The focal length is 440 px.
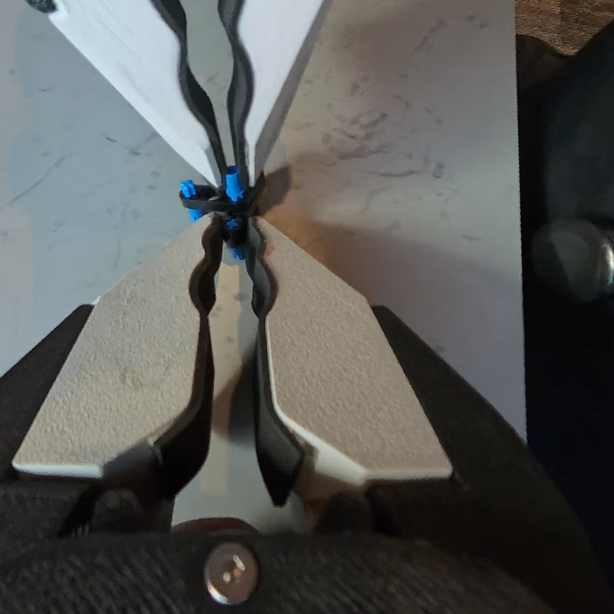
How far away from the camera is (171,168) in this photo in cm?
14.8

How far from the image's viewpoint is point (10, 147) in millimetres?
133

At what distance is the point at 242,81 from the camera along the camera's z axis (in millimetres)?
102

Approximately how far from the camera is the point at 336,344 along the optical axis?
3.50 inches

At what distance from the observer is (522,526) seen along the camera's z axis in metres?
0.067

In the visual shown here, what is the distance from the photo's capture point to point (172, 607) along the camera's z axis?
49 mm

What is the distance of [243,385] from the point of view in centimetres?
14.5

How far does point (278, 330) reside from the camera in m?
0.090

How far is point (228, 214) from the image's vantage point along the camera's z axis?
0.447ft
